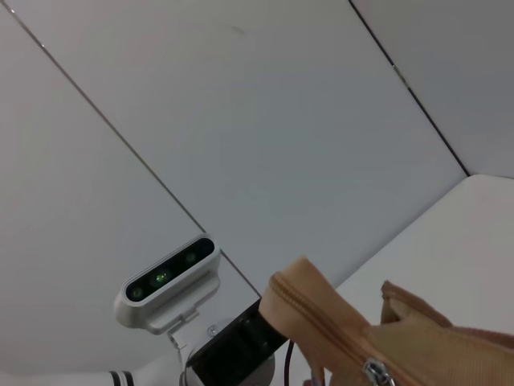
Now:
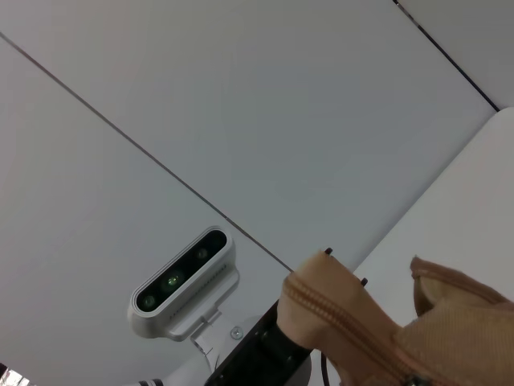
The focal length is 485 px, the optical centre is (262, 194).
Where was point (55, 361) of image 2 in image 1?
[15, 349]
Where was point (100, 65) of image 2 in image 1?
[113, 73]
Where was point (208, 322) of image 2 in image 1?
[185, 321]
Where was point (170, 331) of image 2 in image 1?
[151, 324]
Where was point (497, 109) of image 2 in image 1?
[468, 174]
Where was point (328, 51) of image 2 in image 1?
[324, 96]
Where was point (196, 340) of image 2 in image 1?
[173, 335]
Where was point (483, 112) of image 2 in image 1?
[455, 175]
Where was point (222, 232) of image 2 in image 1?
[211, 240]
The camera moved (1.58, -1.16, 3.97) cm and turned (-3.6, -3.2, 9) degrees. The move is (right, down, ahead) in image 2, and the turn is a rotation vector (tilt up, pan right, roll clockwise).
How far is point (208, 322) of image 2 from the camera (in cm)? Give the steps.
Same point in image 1: (185, 321)
Lens distortion: small
Corrected for the turn = (185, 321) rotated by (3.6, 3.2, -9) degrees = (231, 296)
Shift in y = 296 - 322 = -26 px
Pixels from centre = 296 - 194 = 102 px
Depth = (focal length × move down - pixels from centre × move ahead) / shift = (485 × (-1.16) - 102 × 3.97) / (-26) = (-562.6 - 404.94) / (-26) = -967.54 / (-26) = 37.2 cm
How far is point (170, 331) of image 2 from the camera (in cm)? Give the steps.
Same point in image 1: (151, 324)
Lens distortion: small
Corrected for the turn = (151, 324) rotated by (3.6, 3.2, -9) degrees = (199, 304)
Shift in x = 199 - 170 = 29 px
Pixels from centre = 199 - 262 = -63 px
Depth = (focal length × move right - pixels from centre × move ahead) / shift = (485 × 1.58 - (-63) × 3.97) / 29 = (766.3 - (-250.11)) / 29 = 1016.41 / 29 = 35.0 cm
